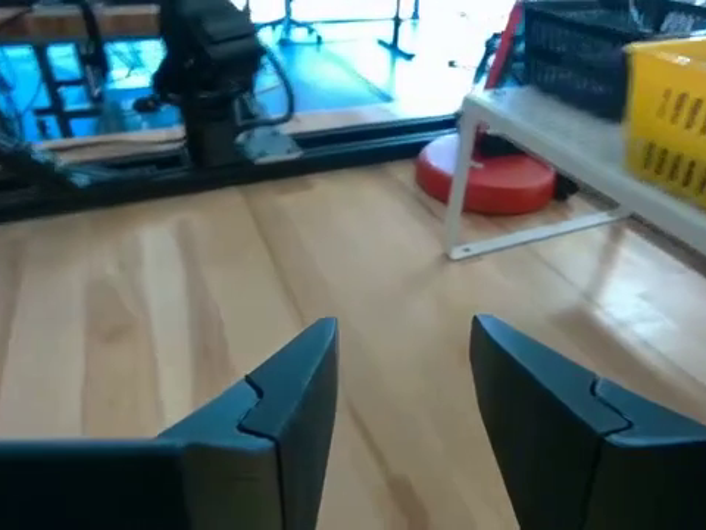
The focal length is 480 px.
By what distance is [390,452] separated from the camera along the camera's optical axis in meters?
0.260

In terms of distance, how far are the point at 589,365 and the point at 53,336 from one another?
0.357 metres

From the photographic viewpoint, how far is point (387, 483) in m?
0.246

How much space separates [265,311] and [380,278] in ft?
0.309

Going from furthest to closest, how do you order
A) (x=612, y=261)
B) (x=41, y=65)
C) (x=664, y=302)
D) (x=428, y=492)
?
(x=41, y=65), (x=612, y=261), (x=664, y=302), (x=428, y=492)

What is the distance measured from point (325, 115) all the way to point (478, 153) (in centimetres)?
22.3

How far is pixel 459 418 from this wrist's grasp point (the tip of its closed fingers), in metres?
0.190

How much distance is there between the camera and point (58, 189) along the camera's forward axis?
438 millimetres

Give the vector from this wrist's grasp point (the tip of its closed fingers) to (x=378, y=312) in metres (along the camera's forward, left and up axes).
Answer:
(0.242, -0.005, -0.017)

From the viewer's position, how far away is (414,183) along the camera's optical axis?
20.48 inches

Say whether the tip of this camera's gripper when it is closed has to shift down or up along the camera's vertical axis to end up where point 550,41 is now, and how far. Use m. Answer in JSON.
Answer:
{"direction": "up", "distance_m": 0.167}

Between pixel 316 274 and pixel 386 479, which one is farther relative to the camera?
pixel 316 274

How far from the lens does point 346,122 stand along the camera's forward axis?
0.614 m

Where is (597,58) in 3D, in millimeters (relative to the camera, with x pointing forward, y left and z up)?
(282, -149, 125)

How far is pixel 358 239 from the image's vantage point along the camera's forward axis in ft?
1.406

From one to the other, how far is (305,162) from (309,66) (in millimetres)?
3041

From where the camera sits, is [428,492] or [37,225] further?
[37,225]

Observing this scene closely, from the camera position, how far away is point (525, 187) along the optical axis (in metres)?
0.465

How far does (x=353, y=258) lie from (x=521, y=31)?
8.39 inches

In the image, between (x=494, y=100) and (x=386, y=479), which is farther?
(x=494, y=100)

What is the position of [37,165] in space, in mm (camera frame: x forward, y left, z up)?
(419, 272, 86)

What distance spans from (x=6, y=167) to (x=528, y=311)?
0.444m

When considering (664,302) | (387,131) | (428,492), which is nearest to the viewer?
(428,492)

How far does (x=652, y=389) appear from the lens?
29.7 cm

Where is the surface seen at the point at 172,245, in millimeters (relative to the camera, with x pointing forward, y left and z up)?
(413, 153, 17)

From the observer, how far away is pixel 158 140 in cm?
56.1

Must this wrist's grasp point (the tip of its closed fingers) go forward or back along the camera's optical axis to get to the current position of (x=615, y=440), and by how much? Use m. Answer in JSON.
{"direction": "back", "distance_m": 0.052}
